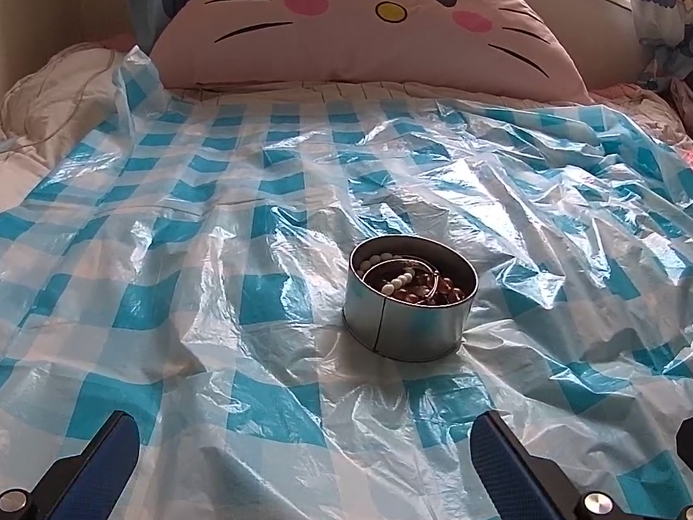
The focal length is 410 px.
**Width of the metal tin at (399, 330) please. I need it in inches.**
Maybe 3.5 in.

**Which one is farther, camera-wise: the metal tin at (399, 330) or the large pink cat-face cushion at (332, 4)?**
The large pink cat-face cushion lies farther out.

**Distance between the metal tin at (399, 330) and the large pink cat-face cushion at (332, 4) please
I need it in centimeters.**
Roughly 85.7 cm in a straight line.

